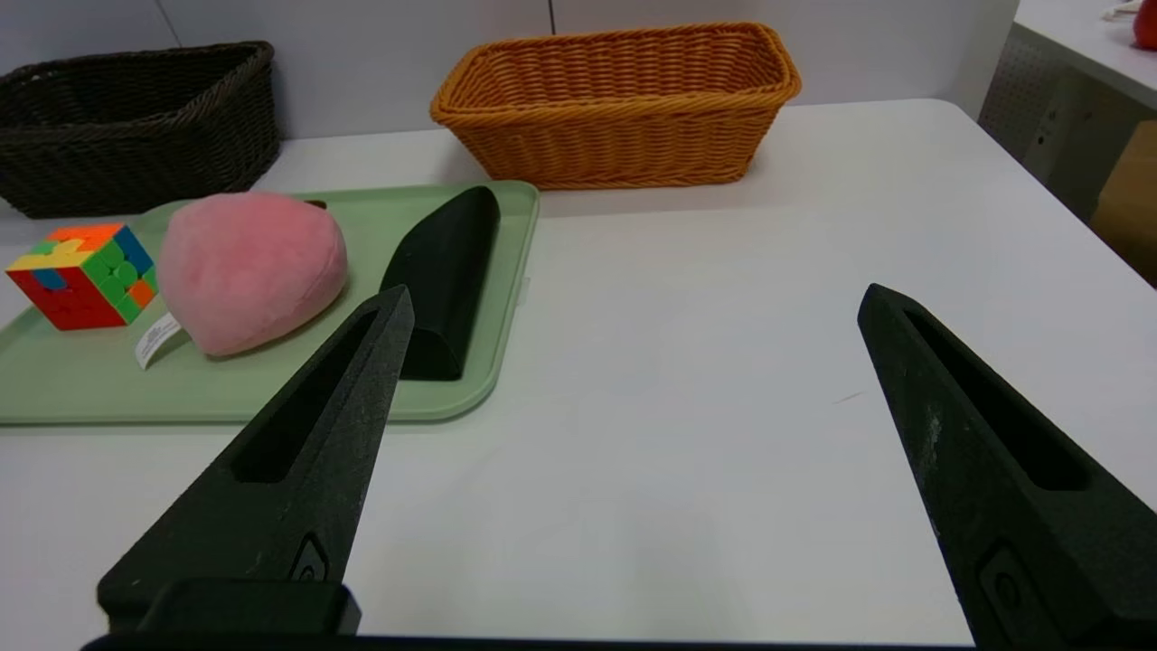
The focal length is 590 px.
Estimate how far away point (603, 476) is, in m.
0.291
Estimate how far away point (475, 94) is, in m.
0.546
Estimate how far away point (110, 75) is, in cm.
63.0
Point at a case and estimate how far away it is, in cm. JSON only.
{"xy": [444, 276], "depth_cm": 36.9}
